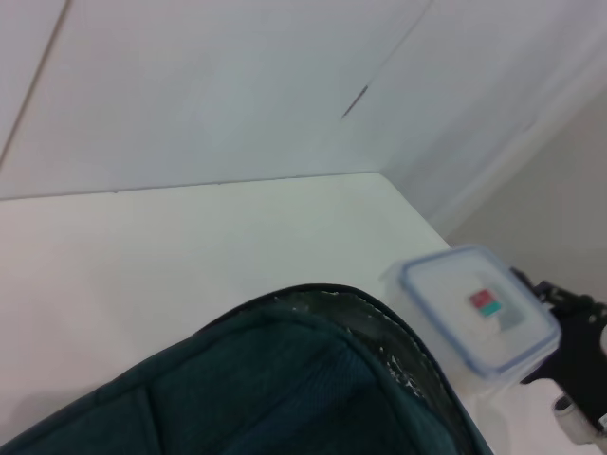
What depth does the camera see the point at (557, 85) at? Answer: Around 1.150 meters
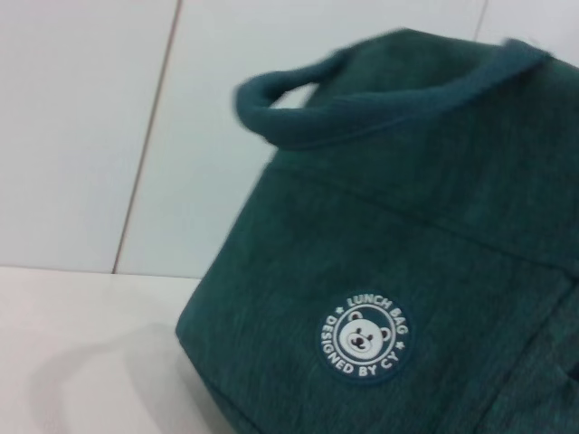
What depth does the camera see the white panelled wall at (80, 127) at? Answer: Around 0.417 meters
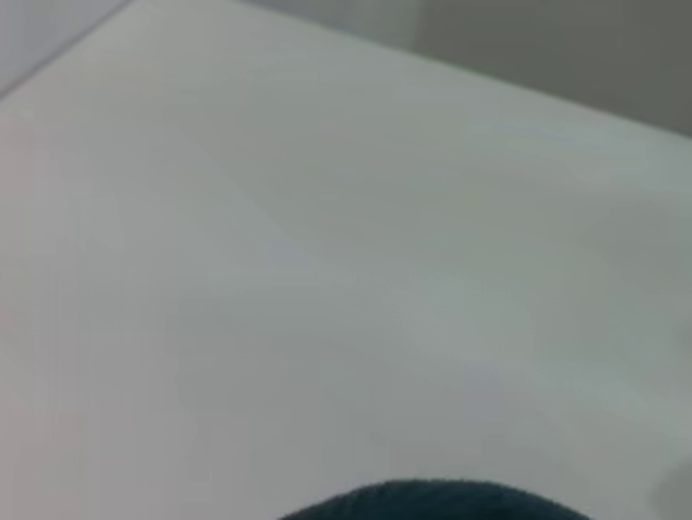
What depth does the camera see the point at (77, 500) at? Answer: Around 0.490 meters
